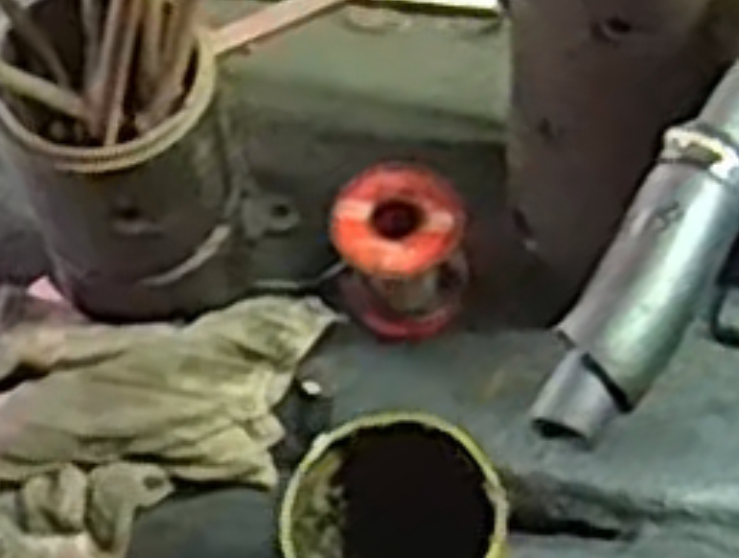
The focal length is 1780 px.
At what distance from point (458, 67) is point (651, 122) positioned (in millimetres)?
216

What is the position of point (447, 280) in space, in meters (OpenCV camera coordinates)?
(0.034, 0.001, 0.776)

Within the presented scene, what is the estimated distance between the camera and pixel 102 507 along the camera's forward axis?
2.338 feet

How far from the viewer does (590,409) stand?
1.594 feet

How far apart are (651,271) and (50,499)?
315 millimetres

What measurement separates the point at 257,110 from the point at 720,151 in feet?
1.20

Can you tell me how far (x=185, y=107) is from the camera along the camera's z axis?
0.62 metres

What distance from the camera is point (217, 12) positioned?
83.7 centimetres

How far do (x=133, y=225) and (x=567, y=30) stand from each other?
6.85 inches

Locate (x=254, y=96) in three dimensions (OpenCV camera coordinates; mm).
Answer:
(-55, -87, 843)

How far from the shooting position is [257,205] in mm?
800

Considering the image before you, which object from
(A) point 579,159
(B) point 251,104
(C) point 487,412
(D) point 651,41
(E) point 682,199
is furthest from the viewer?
(B) point 251,104

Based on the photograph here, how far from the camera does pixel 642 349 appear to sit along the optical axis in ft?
1.59

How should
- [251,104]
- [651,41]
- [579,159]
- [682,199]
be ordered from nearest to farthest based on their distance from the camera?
1. [682,199]
2. [651,41]
3. [579,159]
4. [251,104]

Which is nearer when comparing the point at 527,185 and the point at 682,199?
the point at 682,199

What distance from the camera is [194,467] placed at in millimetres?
720

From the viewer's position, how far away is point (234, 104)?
0.84 m

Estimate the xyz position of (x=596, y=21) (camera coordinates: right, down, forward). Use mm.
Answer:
(78, -88, 603)

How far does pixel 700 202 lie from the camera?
1.648 ft

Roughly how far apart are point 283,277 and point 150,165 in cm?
16.8

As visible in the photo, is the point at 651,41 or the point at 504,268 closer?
the point at 651,41

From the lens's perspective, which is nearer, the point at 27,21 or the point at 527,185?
the point at 27,21

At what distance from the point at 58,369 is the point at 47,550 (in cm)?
7.0
